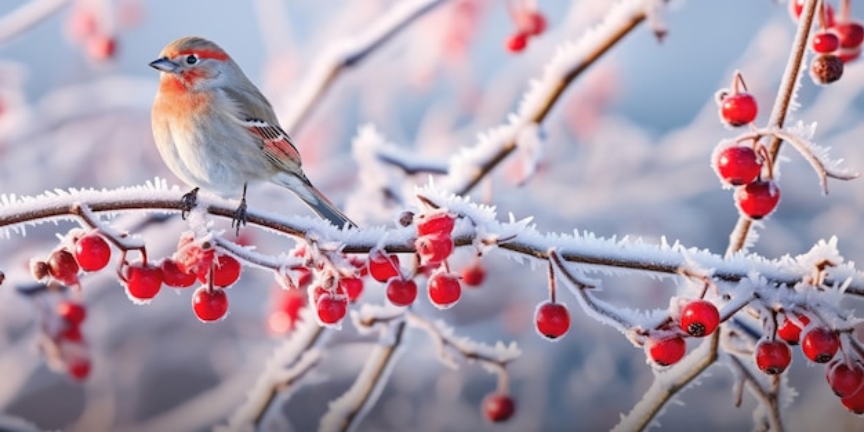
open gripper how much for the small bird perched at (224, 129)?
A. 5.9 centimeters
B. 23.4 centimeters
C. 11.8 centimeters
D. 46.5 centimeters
A
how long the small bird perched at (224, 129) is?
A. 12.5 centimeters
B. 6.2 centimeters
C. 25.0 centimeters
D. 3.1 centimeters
A
